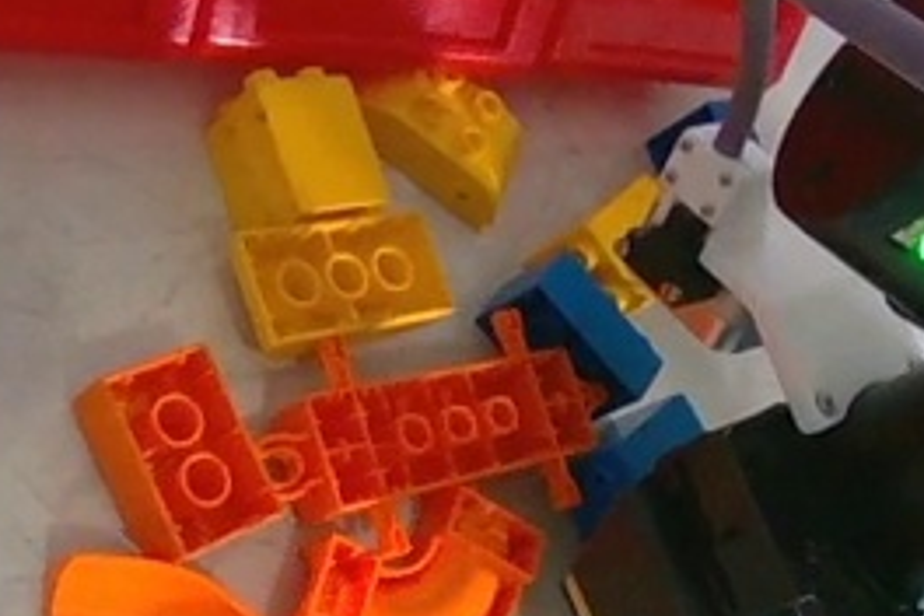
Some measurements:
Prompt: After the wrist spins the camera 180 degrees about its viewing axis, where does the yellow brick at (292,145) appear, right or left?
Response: right

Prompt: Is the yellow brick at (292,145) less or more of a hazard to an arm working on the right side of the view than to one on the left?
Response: less

